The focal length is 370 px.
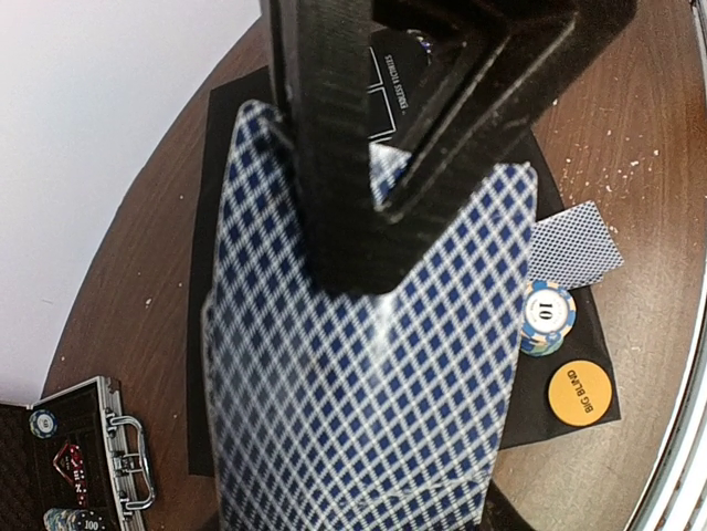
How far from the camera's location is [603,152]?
29.1 cm

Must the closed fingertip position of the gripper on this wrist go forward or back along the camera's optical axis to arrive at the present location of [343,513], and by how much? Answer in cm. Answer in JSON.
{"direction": "back", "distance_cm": 3.2}

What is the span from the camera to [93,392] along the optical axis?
0.335 m

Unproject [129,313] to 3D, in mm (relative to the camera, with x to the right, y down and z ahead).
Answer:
(-289, 46, 394)

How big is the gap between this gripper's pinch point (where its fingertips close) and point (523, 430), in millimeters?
192

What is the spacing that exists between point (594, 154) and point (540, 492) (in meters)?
0.298

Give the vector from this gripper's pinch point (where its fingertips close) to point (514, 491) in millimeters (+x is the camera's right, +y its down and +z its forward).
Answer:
(111, 108, 136)

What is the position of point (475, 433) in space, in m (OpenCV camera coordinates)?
(0.021, 0.030, 0.065)

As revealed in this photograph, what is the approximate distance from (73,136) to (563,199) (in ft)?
1.947

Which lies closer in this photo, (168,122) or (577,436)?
(577,436)

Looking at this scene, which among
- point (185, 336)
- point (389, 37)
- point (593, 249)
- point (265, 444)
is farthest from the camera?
point (389, 37)

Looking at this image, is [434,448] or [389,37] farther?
[389,37]

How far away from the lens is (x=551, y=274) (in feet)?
0.856

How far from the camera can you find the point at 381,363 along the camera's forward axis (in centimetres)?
6.4

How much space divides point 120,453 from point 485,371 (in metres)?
0.425

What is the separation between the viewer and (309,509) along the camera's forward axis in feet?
0.202

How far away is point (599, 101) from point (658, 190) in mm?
117

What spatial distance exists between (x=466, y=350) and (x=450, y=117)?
1.66 inches

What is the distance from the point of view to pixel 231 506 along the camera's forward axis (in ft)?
0.197

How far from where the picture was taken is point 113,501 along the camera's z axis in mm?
281

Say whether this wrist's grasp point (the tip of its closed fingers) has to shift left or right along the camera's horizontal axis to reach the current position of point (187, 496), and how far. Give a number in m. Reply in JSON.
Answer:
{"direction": "left", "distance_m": 0.178}

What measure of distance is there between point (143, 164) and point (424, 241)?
0.575 meters

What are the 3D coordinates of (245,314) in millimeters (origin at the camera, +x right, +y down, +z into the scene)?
(-20, 7, 62)

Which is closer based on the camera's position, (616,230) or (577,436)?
(577,436)

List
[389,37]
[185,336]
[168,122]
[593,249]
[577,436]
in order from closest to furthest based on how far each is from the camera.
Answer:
[577,436]
[593,249]
[185,336]
[389,37]
[168,122]

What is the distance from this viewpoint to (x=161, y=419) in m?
0.334

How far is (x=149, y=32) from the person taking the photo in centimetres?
40.4
